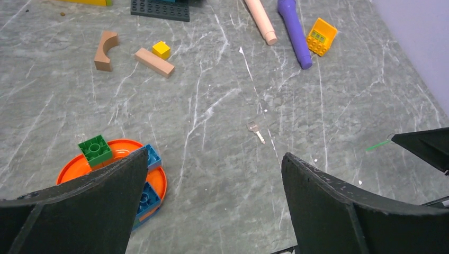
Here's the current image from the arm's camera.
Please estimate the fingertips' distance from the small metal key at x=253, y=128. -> Approx. 310 mm.
